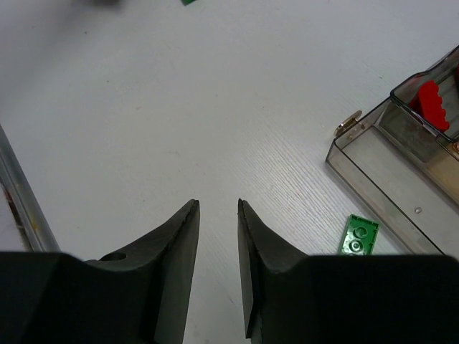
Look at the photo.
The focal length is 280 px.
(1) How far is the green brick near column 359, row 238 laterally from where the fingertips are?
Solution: The off-center distance of the green brick near column 359, row 238 from the gripper centerline is 15.2 cm to the right.
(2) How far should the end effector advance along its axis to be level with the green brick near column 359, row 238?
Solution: The forward offset of the green brick near column 359, row 238 from the gripper's fingertips along the tool axis is 6.3 cm.
